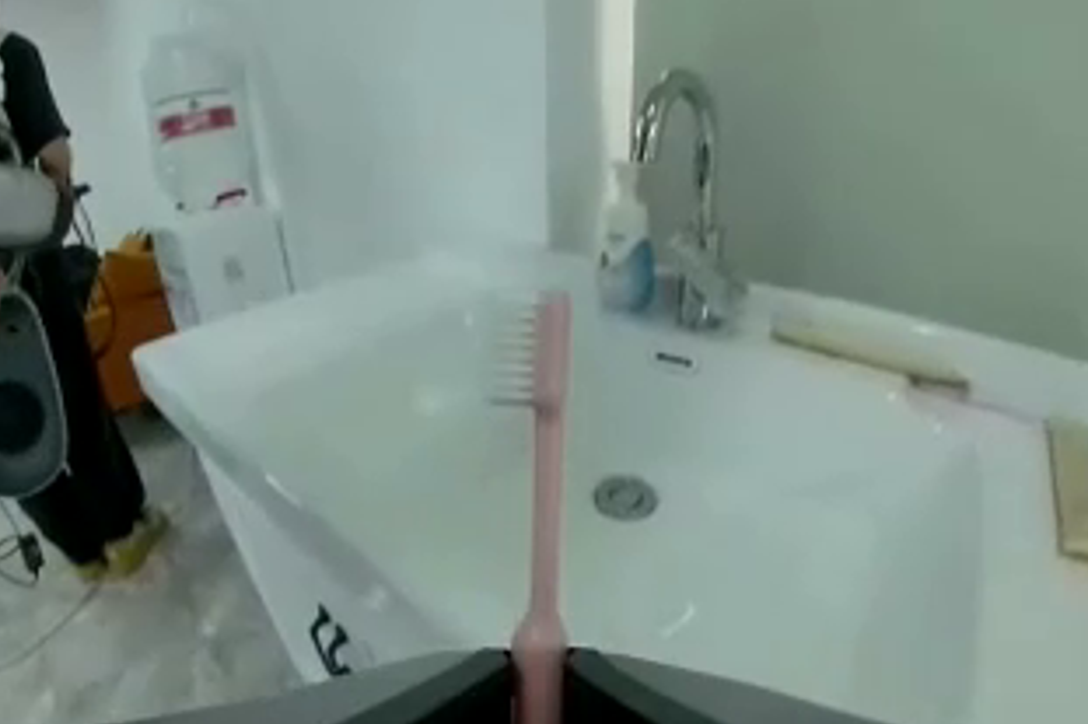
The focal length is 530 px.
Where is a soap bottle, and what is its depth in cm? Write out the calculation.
Location: (627, 257)
Endpoints: (624, 162), (624, 309)
Span in the image = 309 - 162 = 147 px
True span ≈ 16.2 cm
Distance from the camera = focal length × true span / span in the image = 530 × 16.2 / 147 = 58.4 cm
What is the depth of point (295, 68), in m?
0.99
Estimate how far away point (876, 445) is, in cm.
44.0
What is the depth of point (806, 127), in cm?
59.1
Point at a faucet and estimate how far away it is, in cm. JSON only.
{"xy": [697, 250], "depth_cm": 50.0}
